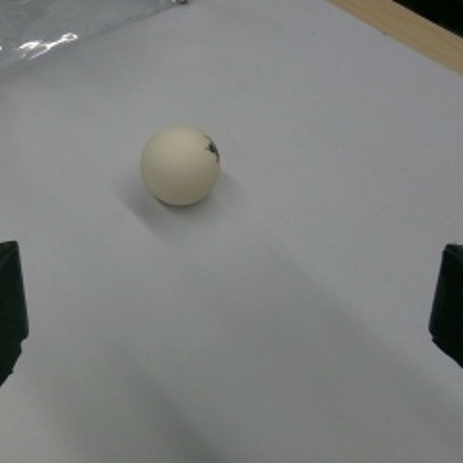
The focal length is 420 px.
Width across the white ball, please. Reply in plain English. The real-world width of the white ball is close to 4 cm.
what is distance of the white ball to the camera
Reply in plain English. Relative to the camera, the white ball sits at a depth of 20 cm.
